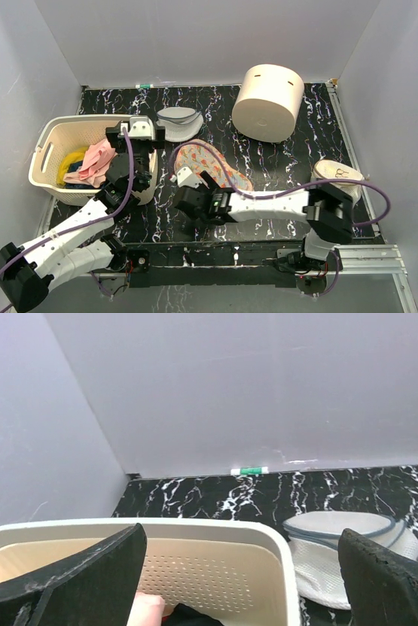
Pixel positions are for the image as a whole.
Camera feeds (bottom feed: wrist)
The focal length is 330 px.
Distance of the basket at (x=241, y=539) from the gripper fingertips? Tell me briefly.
Estimated at 170 millimeters.

